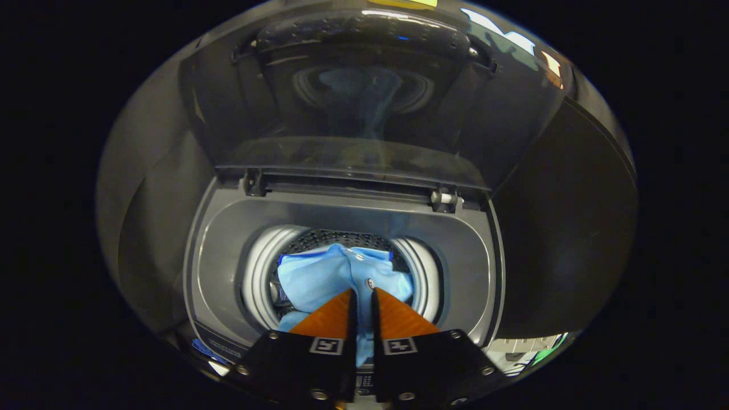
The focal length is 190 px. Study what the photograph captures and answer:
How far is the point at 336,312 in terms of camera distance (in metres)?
0.101

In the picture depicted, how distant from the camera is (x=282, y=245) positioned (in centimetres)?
24.0

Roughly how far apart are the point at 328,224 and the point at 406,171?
0.123 m

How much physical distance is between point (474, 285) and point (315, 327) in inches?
7.29

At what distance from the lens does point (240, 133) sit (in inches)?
5.70

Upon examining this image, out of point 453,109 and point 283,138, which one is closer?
point 453,109

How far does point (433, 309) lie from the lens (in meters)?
0.209

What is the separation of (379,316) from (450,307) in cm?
15.4

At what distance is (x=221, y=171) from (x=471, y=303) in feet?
1.188

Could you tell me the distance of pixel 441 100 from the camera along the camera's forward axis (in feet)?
0.382

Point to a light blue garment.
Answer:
(319, 274)

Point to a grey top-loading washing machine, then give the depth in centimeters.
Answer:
[228, 227], 17.6 centimeters

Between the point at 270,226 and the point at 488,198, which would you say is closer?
the point at 488,198

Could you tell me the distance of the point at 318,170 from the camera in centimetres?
20.5

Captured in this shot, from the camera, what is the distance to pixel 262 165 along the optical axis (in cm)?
19.0

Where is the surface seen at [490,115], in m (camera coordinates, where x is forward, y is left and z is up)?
(0.116, -0.107, 0.099)

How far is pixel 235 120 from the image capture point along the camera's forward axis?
5.03 inches

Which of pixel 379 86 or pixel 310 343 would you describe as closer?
pixel 310 343

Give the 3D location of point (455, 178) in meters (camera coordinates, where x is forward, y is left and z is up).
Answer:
(0.203, -0.105, 0.047)
